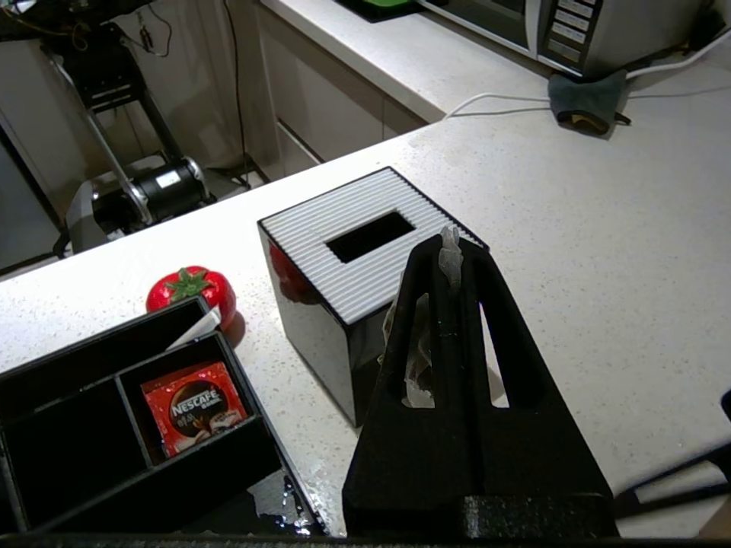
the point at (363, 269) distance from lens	0.37 metres
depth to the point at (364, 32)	1.00 metres
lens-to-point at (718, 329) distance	0.50 metres
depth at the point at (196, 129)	1.82 metres
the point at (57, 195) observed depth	1.74 metres
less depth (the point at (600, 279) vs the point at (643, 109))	The point at (600, 279)
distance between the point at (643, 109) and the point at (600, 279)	0.41 metres
